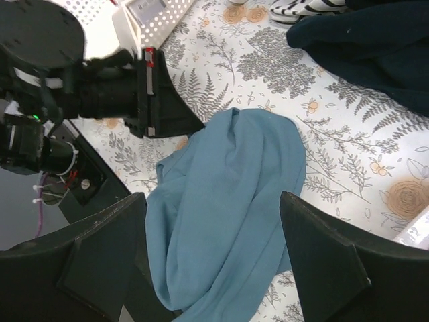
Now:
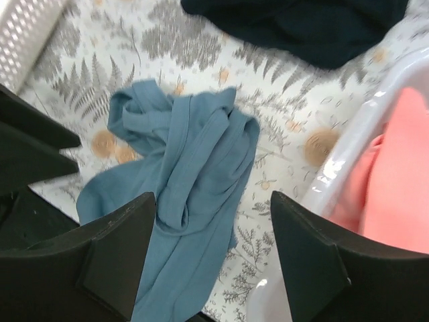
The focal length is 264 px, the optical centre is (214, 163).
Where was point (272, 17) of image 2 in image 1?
[376, 58]
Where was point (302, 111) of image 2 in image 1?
[391, 155]
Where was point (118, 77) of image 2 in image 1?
[211, 92]
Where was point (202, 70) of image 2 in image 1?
[292, 97]
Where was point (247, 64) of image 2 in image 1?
[339, 99]
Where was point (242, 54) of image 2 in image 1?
[335, 89]
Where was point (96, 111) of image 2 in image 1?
hidden
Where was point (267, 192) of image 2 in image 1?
hidden
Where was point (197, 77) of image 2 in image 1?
[286, 103]
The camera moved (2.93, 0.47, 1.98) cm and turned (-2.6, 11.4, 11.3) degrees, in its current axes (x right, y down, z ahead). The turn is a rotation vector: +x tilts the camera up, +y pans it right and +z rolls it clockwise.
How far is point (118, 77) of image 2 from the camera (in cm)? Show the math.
Same point in image 1: (211, 92)
Lens distortion: small
Corrected for the turn = (211, 92) rotated by (2.6, -11.4, -11.3) degrees = (142, 84)
Shift in x = 142 - 118 = 24 px
Pixels from centre = 142 - 214 = -72 px
Depth = (focal length * move right - pixels from centre * move ahead) / shift = (264 * 2.93 - (-72) * 1.98) / 24 = (773.52 - (-142.56)) / 24 = 916.08 / 24 = 38.2 cm
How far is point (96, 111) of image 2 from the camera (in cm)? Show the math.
Same point in image 1: hidden, so can't triangulate
Estimated depth ≈ 37.9 cm
